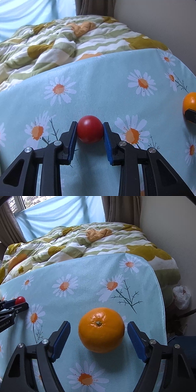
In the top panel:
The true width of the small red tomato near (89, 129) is 3.0 centimeters.
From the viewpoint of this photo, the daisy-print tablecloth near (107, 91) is 15.5 centimeters away.
